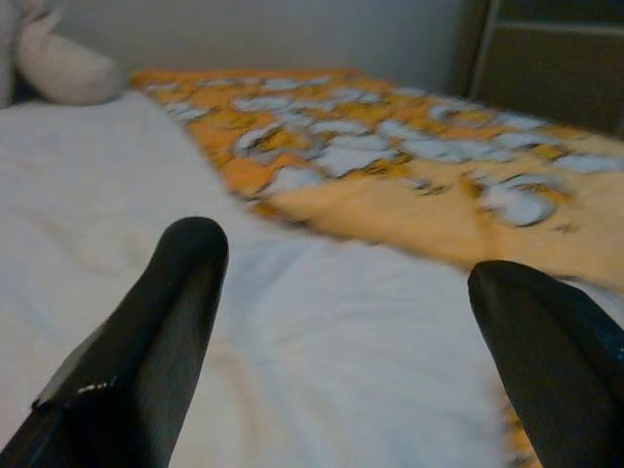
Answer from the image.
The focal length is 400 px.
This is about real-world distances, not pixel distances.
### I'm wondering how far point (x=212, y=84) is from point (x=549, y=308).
~120 cm

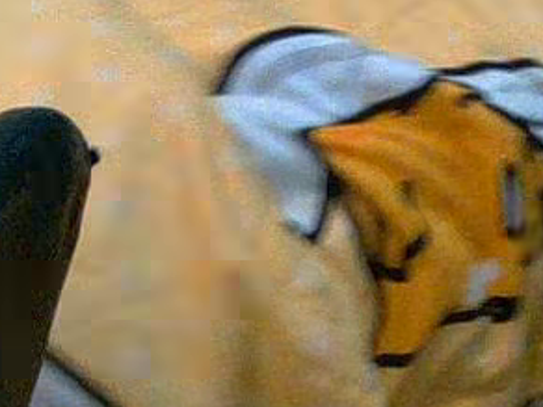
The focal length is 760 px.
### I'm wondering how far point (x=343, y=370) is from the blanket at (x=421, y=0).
~22 cm

